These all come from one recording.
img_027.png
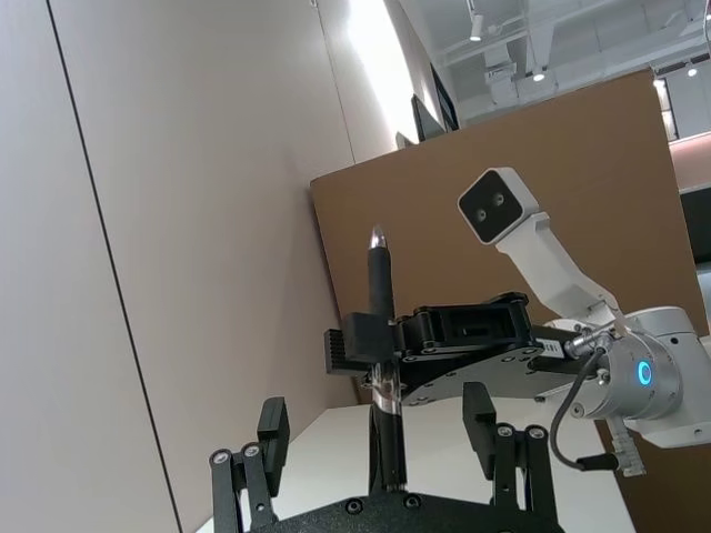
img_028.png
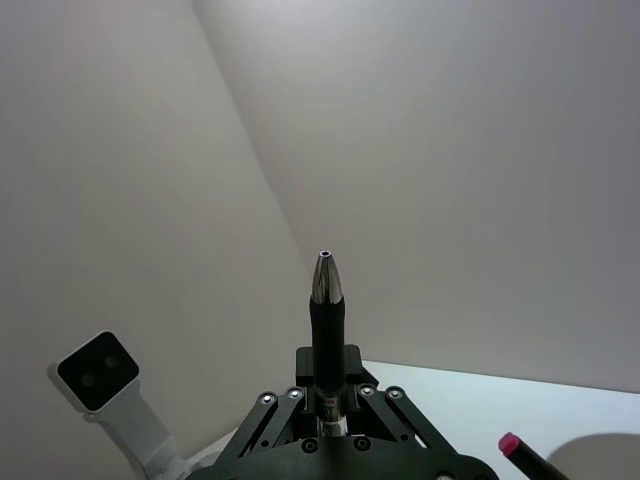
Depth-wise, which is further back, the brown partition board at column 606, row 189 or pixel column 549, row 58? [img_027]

pixel column 549, row 58

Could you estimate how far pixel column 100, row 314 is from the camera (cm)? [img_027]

49 cm

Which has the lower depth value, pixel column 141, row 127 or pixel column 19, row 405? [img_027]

pixel column 19, row 405

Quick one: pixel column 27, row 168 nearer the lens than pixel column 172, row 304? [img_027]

yes

